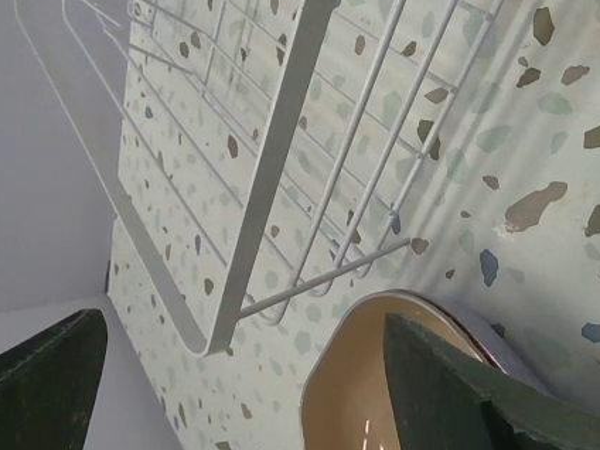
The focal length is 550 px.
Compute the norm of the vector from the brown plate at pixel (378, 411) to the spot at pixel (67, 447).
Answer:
20 cm
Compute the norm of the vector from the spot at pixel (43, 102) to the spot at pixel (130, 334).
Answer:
29 cm
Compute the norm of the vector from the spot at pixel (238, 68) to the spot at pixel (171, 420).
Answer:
39 cm
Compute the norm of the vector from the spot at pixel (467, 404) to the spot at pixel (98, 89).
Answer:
61 cm
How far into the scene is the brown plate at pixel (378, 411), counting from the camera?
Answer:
29 cm
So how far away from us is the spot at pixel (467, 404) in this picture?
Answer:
9 cm
